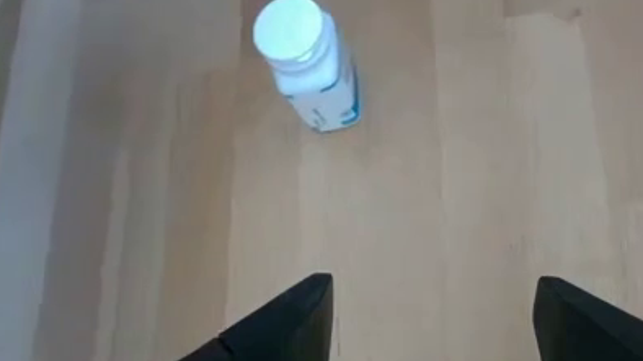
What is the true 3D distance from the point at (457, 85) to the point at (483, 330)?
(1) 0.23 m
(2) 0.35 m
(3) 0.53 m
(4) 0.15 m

(4) 0.15 m

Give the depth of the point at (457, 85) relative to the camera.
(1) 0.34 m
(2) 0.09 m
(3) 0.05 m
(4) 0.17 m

(1) 0.34 m

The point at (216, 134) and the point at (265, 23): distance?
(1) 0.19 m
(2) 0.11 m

(2) 0.11 m

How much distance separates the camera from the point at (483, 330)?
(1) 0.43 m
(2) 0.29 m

(2) 0.29 m

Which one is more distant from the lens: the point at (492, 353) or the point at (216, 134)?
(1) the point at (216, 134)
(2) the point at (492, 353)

(1) the point at (216, 134)

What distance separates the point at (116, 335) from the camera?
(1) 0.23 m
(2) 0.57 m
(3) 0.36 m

(3) 0.36 m

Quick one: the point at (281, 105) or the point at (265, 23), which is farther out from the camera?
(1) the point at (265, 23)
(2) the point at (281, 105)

(2) the point at (281, 105)

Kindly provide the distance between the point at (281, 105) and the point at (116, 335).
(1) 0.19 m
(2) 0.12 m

(1) 0.19 m

